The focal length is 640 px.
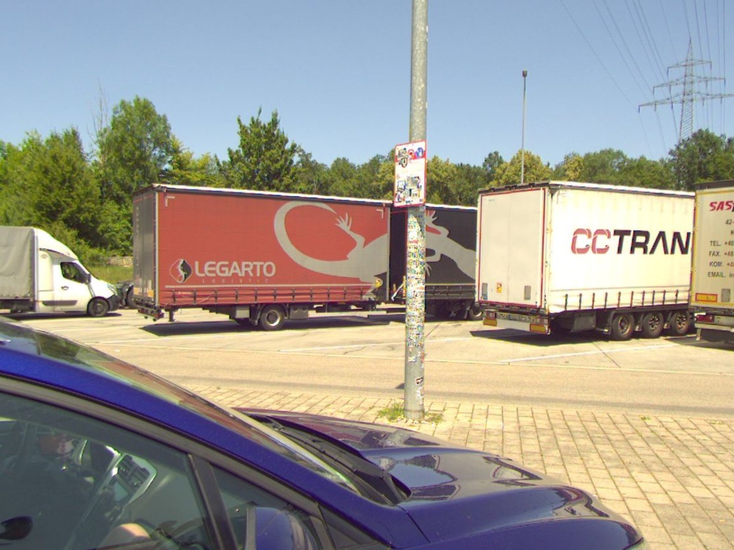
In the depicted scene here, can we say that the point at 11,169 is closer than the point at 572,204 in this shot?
No

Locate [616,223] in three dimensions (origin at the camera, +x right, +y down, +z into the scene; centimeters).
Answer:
(668, -131, 1761)

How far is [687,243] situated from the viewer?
16.5 m

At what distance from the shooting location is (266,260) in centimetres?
1884

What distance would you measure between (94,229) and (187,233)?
936 inches

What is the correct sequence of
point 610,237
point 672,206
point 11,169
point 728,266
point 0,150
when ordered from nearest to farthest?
point 728,266, point 610,237, point 672,206, point 11,169, point 0,150

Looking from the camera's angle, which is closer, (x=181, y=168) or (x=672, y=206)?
(x=672, y=206)

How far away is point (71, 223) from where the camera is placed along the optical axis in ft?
119

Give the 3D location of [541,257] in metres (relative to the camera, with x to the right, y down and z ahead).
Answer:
(4.31, -0.42, 16.19)

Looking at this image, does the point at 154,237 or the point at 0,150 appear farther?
the point at 0,150

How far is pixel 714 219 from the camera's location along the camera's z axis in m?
16.4

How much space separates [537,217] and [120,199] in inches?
1249

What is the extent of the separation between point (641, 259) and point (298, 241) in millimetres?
9859

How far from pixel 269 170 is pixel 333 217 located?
25.8 metres

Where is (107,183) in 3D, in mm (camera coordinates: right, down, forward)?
(-18596, -6307, 44738)

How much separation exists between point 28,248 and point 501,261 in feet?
52.5

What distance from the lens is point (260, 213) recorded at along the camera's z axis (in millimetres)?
18705

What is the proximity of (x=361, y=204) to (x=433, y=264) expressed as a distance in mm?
3459

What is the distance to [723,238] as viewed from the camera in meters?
16.2

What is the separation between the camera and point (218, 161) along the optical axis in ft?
148

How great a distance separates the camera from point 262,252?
1880cm

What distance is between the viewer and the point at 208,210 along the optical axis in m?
17.8

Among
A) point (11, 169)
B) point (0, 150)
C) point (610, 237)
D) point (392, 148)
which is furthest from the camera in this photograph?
point (0, 150)
